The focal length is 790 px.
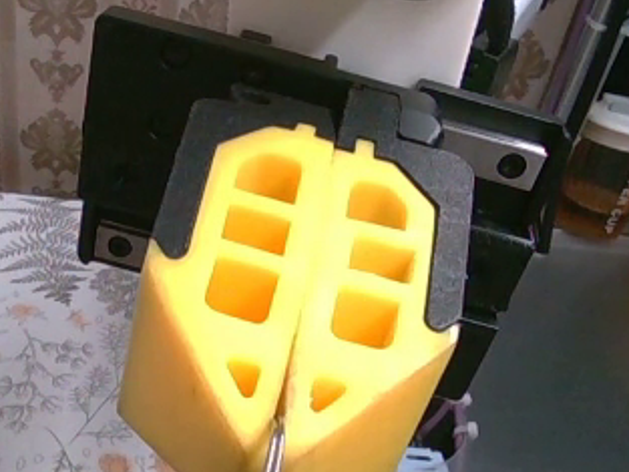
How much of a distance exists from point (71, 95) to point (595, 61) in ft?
1.588

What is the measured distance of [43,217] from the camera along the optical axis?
27.16 inches

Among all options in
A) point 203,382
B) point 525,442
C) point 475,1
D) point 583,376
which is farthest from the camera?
point 583,376

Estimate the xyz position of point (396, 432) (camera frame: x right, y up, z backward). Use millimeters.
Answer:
(13, -31, -122)

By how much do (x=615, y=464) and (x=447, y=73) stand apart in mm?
488

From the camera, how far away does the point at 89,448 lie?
0.488m

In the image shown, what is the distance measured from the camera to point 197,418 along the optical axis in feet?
0.357

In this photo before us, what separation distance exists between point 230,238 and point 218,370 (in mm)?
28

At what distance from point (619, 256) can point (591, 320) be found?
13.4 cm

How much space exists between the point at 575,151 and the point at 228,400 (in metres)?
0.771

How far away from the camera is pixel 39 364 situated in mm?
541

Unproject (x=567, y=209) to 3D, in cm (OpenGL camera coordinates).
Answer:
(26.3, 2.5, -85.2)

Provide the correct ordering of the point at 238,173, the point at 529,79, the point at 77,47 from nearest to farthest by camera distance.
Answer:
the point at 238,173 → the point at 77,47 → the point at 529,79

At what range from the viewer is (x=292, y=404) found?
107mm

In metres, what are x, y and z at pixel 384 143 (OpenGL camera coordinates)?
(0.012, 0.016, -0.146)

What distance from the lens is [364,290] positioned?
0.123m

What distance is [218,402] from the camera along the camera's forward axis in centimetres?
10.5

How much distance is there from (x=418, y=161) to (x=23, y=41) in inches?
25.40

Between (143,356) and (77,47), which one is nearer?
(143,356)

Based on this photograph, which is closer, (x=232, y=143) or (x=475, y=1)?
(x=232, y=143)

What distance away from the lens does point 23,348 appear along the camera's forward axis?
551 mm

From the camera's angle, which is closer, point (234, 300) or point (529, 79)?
point (234, 300)

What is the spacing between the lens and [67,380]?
0.533m
